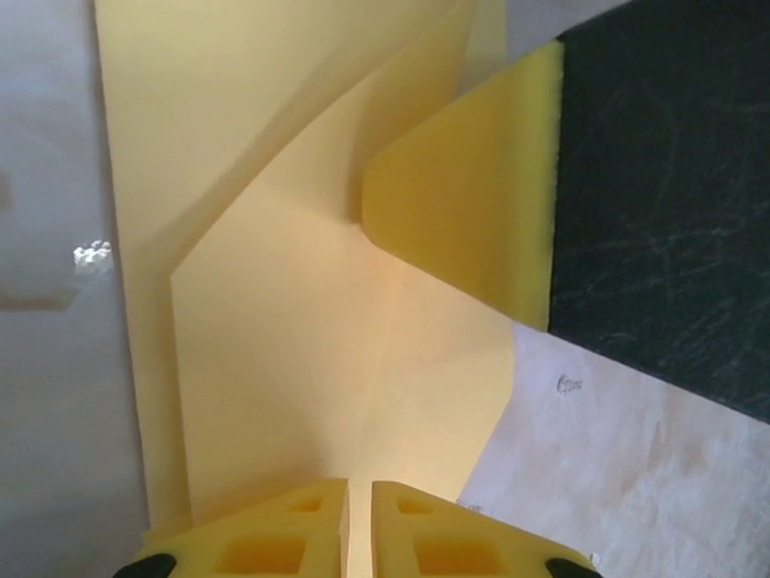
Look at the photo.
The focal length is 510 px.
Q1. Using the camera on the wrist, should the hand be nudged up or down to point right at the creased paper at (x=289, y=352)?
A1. Up

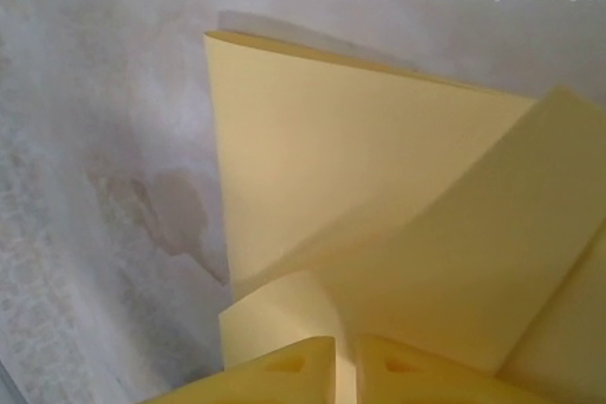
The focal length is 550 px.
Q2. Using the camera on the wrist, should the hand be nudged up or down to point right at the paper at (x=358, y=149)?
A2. Up

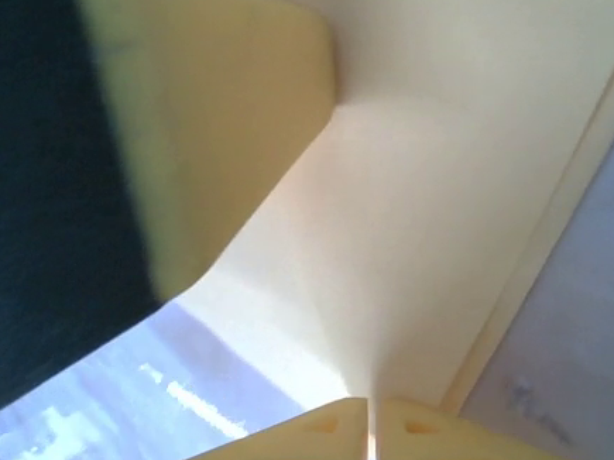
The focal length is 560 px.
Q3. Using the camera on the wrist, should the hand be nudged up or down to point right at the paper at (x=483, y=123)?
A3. Up

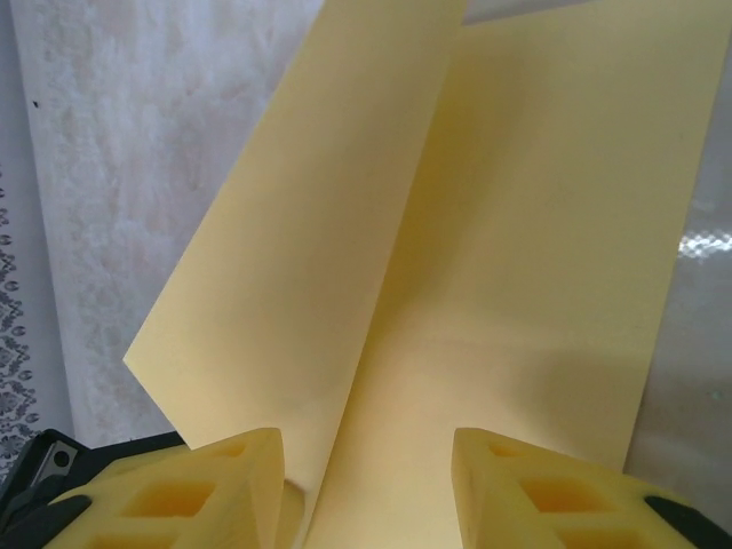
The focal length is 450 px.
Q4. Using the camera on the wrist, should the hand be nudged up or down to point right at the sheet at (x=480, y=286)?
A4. Up

